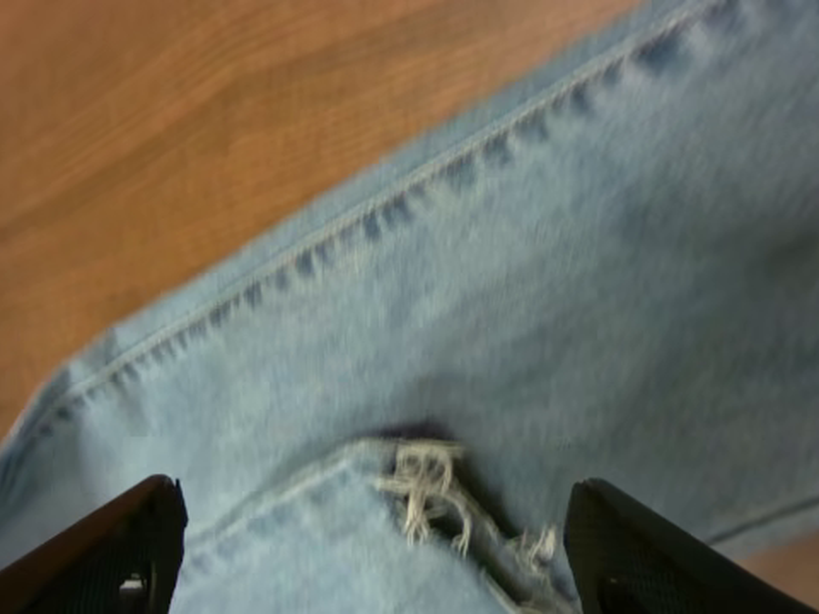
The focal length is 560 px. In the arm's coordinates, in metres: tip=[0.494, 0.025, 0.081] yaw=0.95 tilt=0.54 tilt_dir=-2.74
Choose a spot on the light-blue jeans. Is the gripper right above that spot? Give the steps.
Light-blue jeans: at (601, 295)
Where the gripper would land: (502, 379)
Gap right in the image ≈ 0.027 m
Gap up in the image ≈ 0.028 m
Image right, in the arm's axes = (cos(yaw), sin(yaw)) = (cos(0.95), sin(0.95)) = (0.582, 0.813)
Image up, in the arm's axes = (-sin(yaw), cos(yaw)) = (-0.813, 0.582)
Move = gap right × image right + gap up × image up = 0.027 × (0.582, 0.813) + 0.028 × (-0.813, 0.582) = (-0.007, 0.038) m
Goal = tip + move = (0.494, 0.025) + (-0.007, 0.038) = (0.487, 0.063) m
Distance to move = √((-0.007)² + 0.038²) = 0.039 m
Lined up (within 0.02 m)? 0.039 ≥ 0.02, so no
